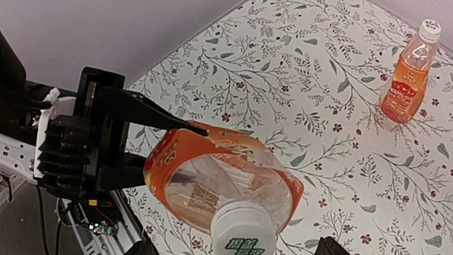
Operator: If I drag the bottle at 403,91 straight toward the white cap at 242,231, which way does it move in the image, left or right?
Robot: left
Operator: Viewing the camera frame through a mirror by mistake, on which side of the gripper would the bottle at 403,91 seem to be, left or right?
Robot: left
